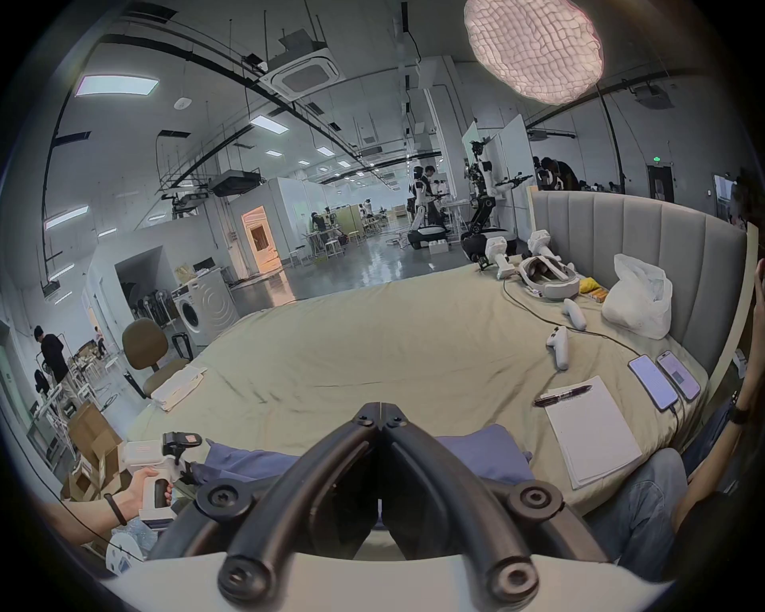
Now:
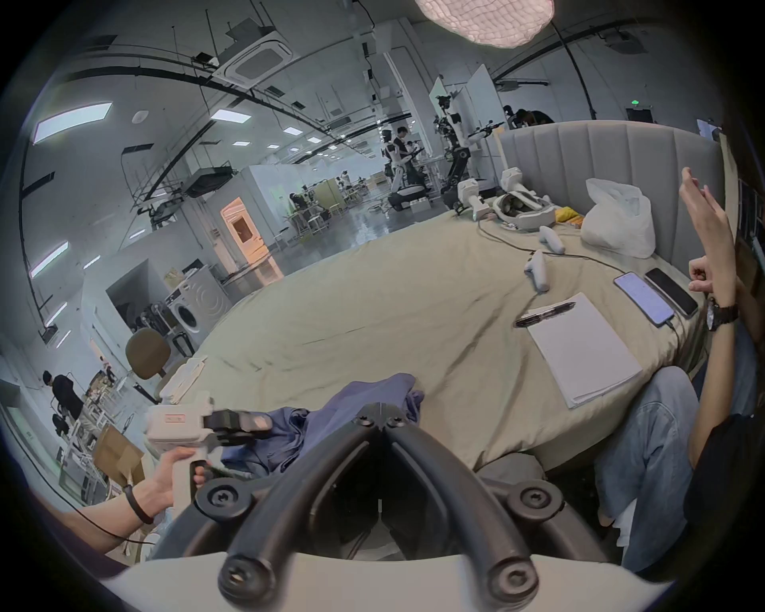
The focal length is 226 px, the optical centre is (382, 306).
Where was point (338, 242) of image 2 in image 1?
[351, 270]
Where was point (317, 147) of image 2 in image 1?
[345, 171]
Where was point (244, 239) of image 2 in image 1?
[259, 248]
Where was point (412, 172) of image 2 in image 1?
[433, 211]
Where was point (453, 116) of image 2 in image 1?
[485, 164]
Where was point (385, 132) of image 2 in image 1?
[416, 168]
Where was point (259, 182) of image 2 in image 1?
[284, 195]
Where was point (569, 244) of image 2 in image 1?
[590, 319]
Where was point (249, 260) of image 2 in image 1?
[261, 270]
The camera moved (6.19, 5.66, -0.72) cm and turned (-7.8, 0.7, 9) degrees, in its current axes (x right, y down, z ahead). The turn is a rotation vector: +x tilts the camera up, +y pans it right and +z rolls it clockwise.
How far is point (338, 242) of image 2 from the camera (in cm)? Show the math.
In image 1: (351, 270)
Lens distortion: small
With the camera's turn undone = (351, 270) rotated by (7.8, -0.7, -9) degrees = (339, 243)
Shift in x = 339 - 338 = 1 px, too small to triangulate
Estimated depth ~ 391.7 cm
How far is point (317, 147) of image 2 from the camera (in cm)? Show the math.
In image 1: (345, 171)
Lens distortion: too large to triangulate
Estimated depth ~ 610.7 cm
